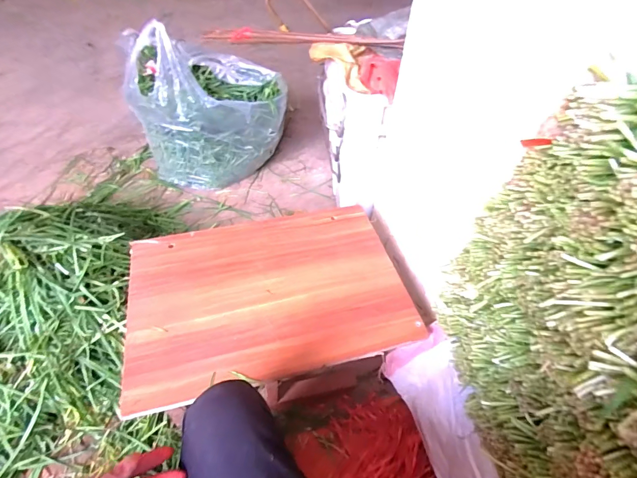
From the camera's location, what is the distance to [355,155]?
100.2cm

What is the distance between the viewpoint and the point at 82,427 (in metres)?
0.798

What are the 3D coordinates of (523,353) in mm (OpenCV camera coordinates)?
(279, 155, 495)

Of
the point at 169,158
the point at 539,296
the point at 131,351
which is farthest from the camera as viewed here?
the point at 169,158

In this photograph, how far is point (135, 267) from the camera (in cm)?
77.5

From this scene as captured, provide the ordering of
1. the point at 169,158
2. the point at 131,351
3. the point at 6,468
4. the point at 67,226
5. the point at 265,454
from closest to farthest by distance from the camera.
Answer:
the point at 265,454 < the point at 131,351 < the point at 6,468 < the point at 67,226 < the point at 169,158

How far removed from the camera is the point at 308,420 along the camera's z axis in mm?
854

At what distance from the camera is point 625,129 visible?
38.1 centimetres

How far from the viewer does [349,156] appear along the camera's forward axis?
39.63 inches

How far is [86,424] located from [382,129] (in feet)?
3.211

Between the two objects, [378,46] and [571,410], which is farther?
[378,46]

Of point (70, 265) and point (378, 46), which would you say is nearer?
point (70, 265)

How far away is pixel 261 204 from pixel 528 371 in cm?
105.0

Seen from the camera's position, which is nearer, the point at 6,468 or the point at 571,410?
the point at 571,410

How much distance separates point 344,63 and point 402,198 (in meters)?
0.391

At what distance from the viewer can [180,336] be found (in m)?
0.669

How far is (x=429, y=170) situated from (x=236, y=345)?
642 millimetres

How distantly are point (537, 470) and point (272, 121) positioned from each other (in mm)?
1150

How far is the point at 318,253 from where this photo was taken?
0.809 meters

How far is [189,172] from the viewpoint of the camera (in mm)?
1341

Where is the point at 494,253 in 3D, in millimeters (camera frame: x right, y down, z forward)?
(256, 21, 531)

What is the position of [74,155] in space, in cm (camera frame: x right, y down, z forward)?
(-107.0, -36.4, 159.4)
